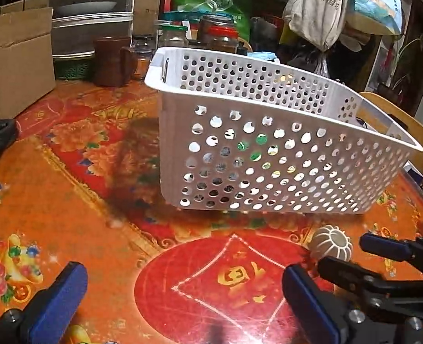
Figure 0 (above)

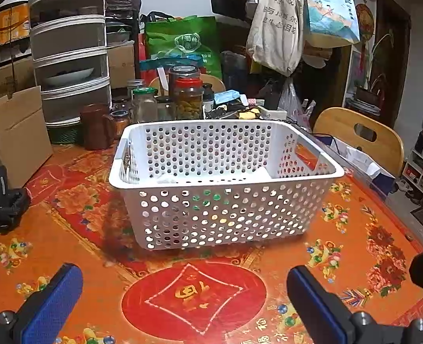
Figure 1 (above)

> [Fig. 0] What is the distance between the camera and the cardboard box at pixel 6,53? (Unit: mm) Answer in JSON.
{"estimate_mm": 256}
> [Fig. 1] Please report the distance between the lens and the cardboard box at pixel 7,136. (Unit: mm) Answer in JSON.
{"estimate_mm": 360}
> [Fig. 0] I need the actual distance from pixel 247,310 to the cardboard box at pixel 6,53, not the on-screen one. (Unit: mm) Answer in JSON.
{"estimate_mm": 486}
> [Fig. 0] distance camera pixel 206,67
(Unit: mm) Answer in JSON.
{"estimate_mm": 319}
